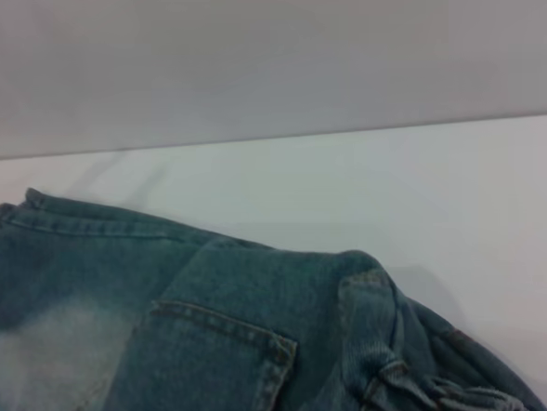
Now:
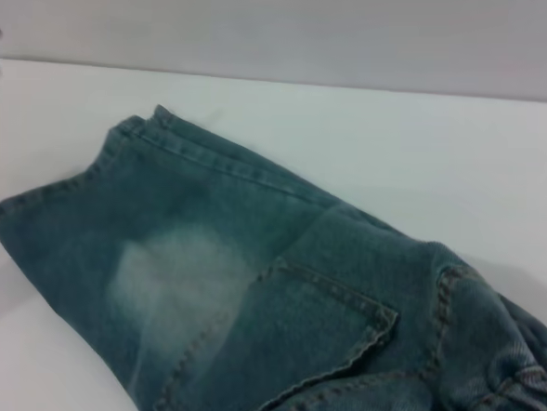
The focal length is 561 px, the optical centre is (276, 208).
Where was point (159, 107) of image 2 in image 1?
[30, 190]
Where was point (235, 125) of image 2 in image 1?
[111, 191]
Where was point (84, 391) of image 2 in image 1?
out of view
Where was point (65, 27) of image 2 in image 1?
out of view
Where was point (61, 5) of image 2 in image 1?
out of view
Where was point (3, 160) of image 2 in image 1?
out of view
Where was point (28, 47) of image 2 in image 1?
out of view
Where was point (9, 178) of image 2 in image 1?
out of view
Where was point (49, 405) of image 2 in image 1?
out of view
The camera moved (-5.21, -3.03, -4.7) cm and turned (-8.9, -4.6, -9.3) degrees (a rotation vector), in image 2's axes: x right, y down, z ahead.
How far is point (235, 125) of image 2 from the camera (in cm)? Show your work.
Same point in image 1: (111, 191)
Lens distortion: small
Without the rotation = (111, 191) rotated by (8.9, 4.6, 9.3) degrees = (168, 81)
Shift in x = 168 − 235 = -67 px
Pixels from centre = 168 − 276 = -108 px
Depth = (focal length × move right − pixels from centre × move ahead) ÷ shift = (561 × (-5.21) − (-108) × (-4.7)) ÷ (-67) = (-2922.81 − 507.6) ÷ (-67) = -3430.41 ÷ (-67) = 51.2 cm
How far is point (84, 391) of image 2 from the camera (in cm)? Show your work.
Same point in image 1: out of view, so can't triangulate
Estimated depth ≈ 41.9 cm
